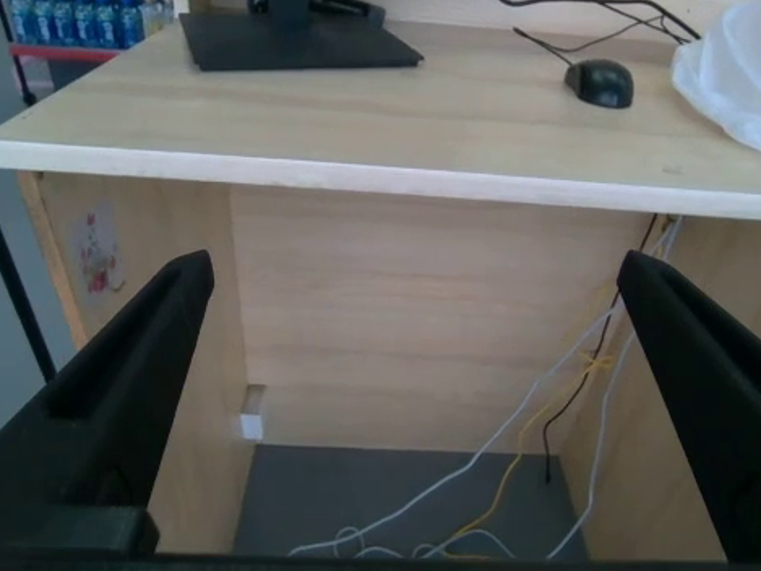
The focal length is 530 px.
From this photo, how wide is the mouse? Answer in a sentence.
The width of the mouse is 0.058 meters.
Tell me how far into the scene the mouse sits, measured from the camera. Answer in a sentence.
The mouse appears at a camera distance of 0.485 meters.
